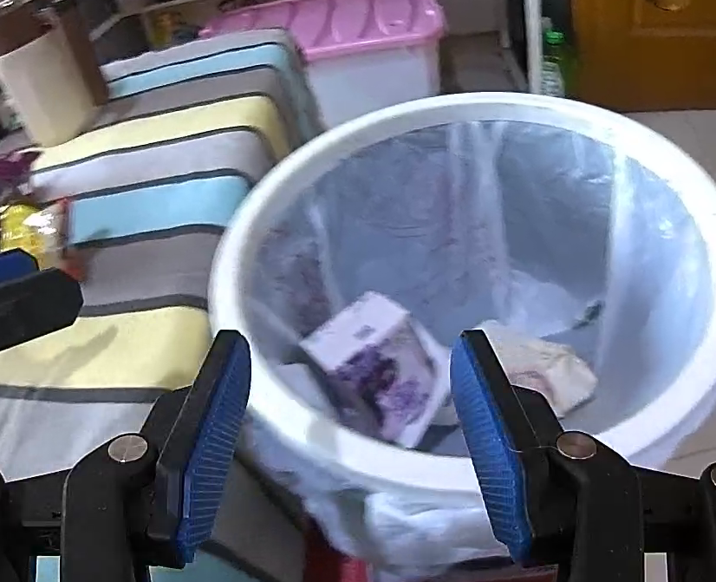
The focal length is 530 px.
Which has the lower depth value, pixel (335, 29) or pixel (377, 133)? Pixel (377, 133).
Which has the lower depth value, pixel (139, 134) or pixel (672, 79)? Pixel (139, 134).
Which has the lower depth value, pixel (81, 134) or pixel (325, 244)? Pixel (325, 244).
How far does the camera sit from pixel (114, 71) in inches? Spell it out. Nineteen inches.
